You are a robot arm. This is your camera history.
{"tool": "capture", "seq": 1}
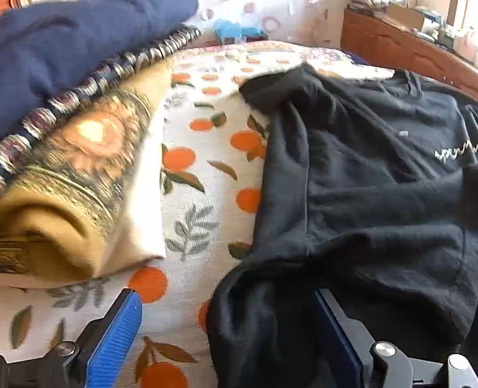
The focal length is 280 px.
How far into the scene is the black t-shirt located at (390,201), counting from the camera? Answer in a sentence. The range from the camera to the black t-shirt located at (390,201) is 6.2 in.
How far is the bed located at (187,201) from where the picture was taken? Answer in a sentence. From the lens, the bed located at (187,201) is about 6.5 in away.
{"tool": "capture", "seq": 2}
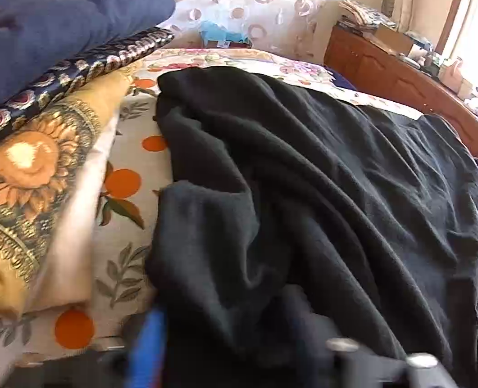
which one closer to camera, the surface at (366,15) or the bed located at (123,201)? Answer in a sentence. For the surface at (366,15) versus the bed located at (123,201), closer to the camera is the bed located at (123,201).
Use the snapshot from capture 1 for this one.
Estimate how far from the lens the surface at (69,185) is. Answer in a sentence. The distance between the lens and the surface at (69,185) is 3.9 in.
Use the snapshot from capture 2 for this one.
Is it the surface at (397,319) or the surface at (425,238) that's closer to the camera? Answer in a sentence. Of the surface at (397,319) and the surface at (425,238), the shallower in depth is the surface at (397,319).
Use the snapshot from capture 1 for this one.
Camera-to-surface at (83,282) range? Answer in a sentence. The distance from the camera to the surface at (83,282) is 4.9 in.
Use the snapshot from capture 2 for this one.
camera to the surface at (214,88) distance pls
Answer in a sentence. The range from the camera to the surface at (214,88) is 9.1 in.
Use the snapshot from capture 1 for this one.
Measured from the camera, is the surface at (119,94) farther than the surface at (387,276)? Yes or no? Yes.
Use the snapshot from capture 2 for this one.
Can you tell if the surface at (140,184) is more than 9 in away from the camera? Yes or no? No.
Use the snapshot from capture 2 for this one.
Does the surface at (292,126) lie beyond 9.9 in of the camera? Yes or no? No.
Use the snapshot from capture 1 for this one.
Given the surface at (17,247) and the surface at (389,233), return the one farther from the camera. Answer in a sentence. Out of the surface at (17,247) and the surface at (389,233), the one further from the camera is the surface at (389,233).
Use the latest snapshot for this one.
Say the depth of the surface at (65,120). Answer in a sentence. The surface at (65,120) has a depth from the camera of 4.8 in.
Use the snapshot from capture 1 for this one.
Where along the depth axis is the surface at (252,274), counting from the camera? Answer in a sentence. The distance from the camera to the surface at (252,274) comes out to 4.5 in.
